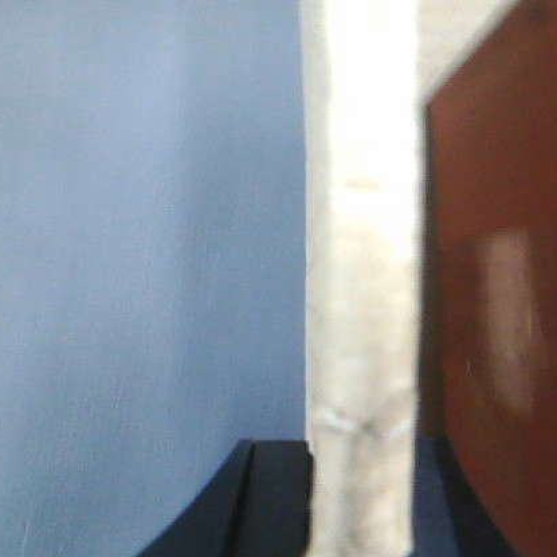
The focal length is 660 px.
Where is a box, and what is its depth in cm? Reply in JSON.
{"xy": [360, 269], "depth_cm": 8.4}
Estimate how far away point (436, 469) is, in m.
0.105
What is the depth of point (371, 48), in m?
0.083
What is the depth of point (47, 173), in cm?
39.7
